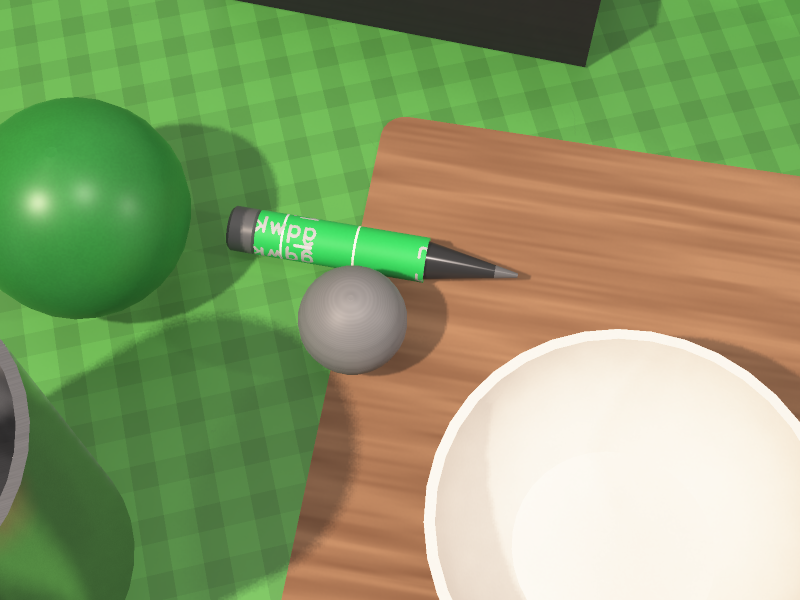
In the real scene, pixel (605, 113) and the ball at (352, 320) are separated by 129 millimeters, point to point.
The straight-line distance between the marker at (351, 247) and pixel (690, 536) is 135 millimeters.
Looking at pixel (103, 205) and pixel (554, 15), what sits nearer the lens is pixel (103, 205).
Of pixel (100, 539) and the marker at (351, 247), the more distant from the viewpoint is the marker at (351, 247).
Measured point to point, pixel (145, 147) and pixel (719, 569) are 206 millimeters apart.
